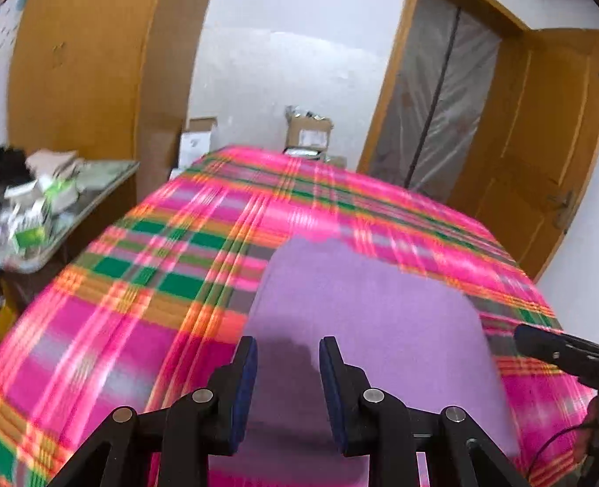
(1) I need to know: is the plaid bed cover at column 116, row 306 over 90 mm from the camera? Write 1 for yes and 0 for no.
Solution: 1
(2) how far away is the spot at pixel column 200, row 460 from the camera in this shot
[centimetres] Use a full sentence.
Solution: From the viewpoint of this photo, the spot at pixel column 200, row 460 is 4.7 cm away.
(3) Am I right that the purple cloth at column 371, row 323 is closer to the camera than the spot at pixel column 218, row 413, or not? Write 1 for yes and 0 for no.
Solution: 0
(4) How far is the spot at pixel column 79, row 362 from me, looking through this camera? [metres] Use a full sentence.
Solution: The z-distance from the camera to the spot at pixel column 79, row 362 is 0.113 m.
